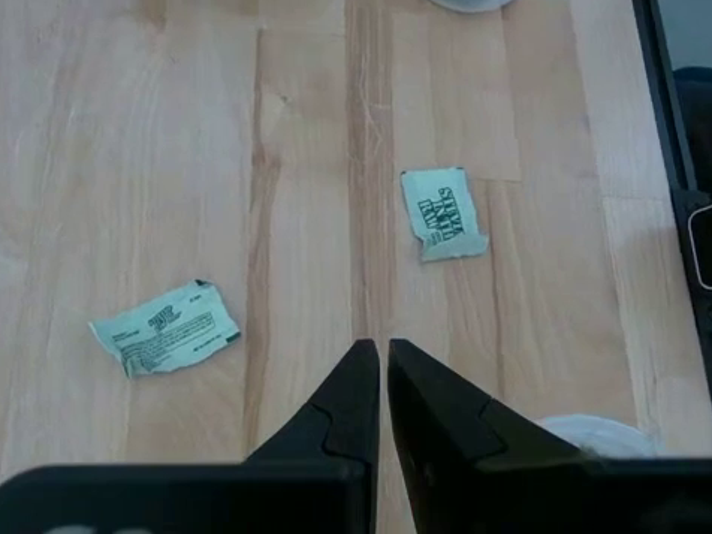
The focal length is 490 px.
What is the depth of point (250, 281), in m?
0.22
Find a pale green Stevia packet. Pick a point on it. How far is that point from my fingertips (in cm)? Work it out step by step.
Where the fingertips would meet: pixel (379, 354), depth: about 11.0 cm
Pale green Stevia packet: pixel (166, 334), depth: about 20.4 cm
Forward = object depth - fingertip depth = 20.4 - 11.0 = 9.4 cm
Right of the fingertips: about -8.1 cm
Down from the fingertips: about 0.8 cm
Distance = sqrt(forward^2 + right^2 + down^2) = sqrt(9.4^2 + (-8.1)^2 + 0.8^2) = 12.4 cm
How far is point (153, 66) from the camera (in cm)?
23.7
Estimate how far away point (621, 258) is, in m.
0.25
